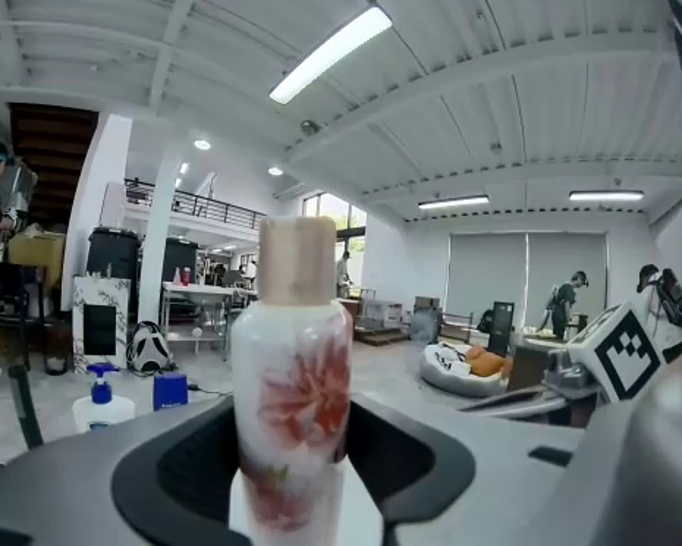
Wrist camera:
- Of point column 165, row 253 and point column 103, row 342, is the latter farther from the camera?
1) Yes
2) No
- 2
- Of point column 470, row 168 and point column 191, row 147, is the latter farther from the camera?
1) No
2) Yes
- 2
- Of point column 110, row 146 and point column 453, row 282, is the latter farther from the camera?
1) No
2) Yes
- 2
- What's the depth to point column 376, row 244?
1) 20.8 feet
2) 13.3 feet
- 1
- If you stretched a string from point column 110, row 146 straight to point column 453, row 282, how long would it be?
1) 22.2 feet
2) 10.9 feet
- 1
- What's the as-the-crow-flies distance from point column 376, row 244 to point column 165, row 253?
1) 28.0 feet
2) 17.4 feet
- 2
